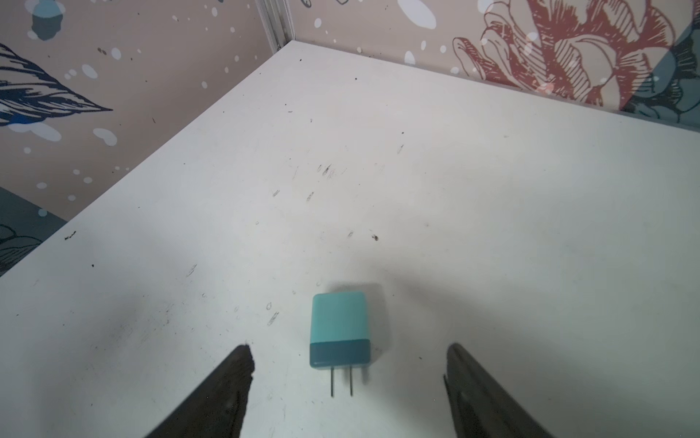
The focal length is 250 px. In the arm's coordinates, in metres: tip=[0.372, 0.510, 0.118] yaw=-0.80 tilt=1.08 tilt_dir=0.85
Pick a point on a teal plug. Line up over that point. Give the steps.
Teal plug: pixel (339, 329)
Going straight down, the gripper lands at: (366, 374)
Gap right in the picture ~ -0.015 m
Gap up in the picture ~ 0.023 m
Picture right, in the arm's axes = (cos(yaw), sin(yaw)) = (cos(-0.80), sin(-0.80)) = (0.697, -0.717)
Picture up, in the arm's axes = (-sin(yaw), cos(yaw)) = (0.717, 0.697)
Move = gap right * picture right + gap up * picture up = -0.015 * (0.697, -0.717) + 0.023 * (0.717, 0.697) = (0.006, 0.027) m
New position = tip + move = (0.372, 0.510) + (0.006, 0.027) = (0.378, 0.537) m
Distance to move = sqrt(0.006**2 + 0.027**2) = 0.028 m
Lined up before the move (within 0.02 m)? 0.028 >= 0.02, so no
